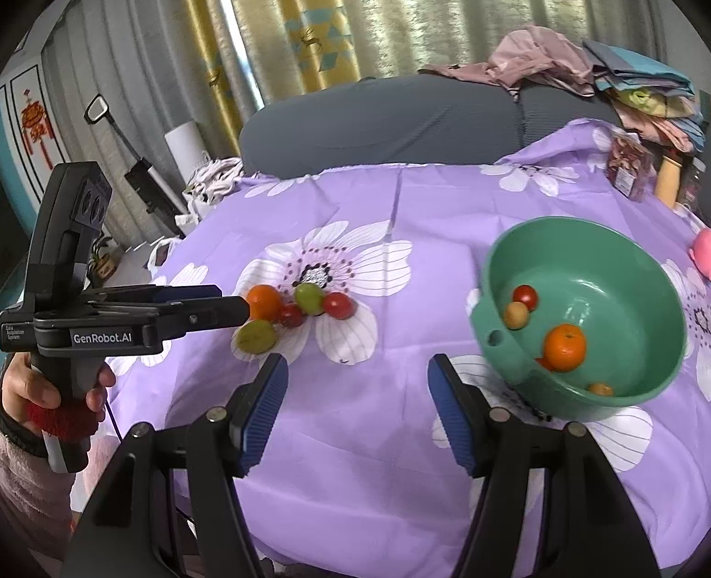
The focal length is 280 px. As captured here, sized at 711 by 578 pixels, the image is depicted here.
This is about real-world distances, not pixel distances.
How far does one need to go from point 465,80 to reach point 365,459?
72.2cm

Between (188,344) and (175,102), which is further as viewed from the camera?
(175,102)

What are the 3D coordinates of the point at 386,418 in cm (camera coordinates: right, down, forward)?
(2.5, 10.3, 20.6)

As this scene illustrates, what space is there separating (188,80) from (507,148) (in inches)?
52.58

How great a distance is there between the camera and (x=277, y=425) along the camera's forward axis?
8.47 inches

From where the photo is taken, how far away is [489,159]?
1.761ft

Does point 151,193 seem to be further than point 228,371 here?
Yes

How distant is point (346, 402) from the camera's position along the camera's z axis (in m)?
0.228

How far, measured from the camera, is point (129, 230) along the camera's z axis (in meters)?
1.665

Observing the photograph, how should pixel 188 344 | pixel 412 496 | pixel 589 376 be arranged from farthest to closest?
pixel 188 344, pixel 589 376, pixel 412 496

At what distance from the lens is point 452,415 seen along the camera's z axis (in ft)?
0.273

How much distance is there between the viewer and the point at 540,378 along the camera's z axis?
13.2cm

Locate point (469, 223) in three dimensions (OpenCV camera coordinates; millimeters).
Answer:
(156, -89, 357)

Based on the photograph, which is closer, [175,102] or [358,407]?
[358,407]

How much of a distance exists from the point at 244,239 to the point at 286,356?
276 millimetres

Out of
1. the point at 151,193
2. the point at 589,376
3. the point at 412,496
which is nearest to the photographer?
the point at 412,496

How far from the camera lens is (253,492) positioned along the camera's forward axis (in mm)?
157

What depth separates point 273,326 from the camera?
31.9 cm

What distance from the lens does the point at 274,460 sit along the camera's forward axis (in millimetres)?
182

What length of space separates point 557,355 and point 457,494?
133 mm

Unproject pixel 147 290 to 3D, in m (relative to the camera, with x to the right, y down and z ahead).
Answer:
(-0.161, 0.002, 0.174)

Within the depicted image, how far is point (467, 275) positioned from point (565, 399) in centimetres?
16.4

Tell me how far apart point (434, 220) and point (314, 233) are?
176 mm
